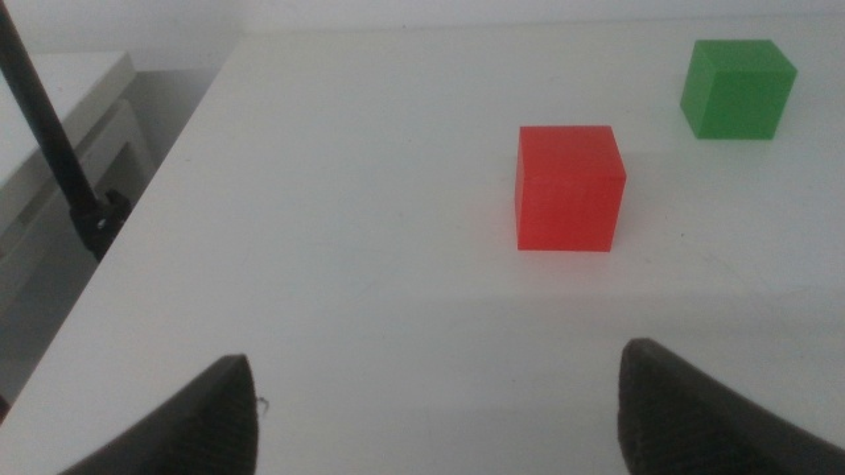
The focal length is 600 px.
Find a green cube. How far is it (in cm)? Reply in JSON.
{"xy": [738, 87], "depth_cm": 37.8}
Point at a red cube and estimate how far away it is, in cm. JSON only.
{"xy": [568, 188], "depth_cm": 29.3}
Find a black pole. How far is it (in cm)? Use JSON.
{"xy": [53, 147], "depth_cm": 42.7}
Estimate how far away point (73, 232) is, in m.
0.486
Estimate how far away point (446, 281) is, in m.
0.308
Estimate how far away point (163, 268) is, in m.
0.330
